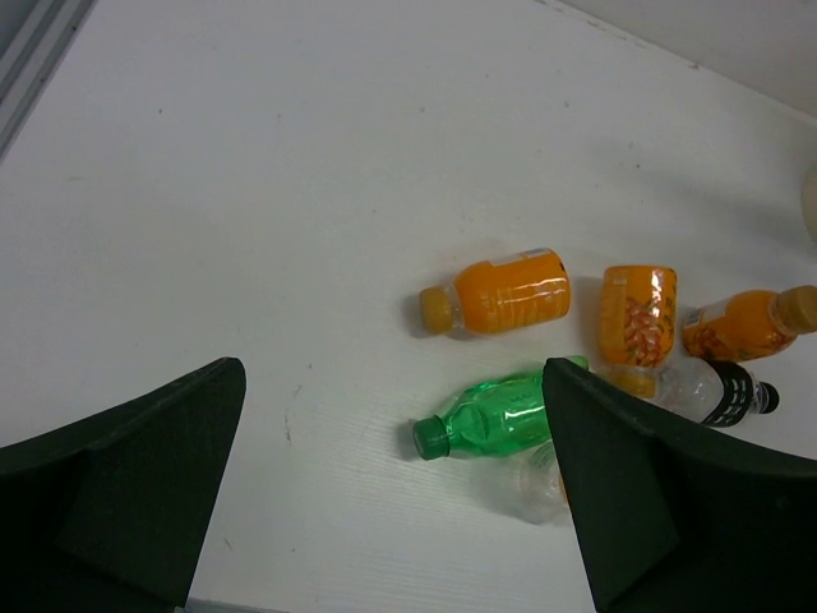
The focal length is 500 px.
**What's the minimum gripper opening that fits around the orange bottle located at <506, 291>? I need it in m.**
0.058 metres

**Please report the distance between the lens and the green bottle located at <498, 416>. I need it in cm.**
37.8 centimetres

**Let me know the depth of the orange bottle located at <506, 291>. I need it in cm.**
38.9 centimetres

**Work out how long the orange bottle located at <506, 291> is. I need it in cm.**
12.1 centimetres

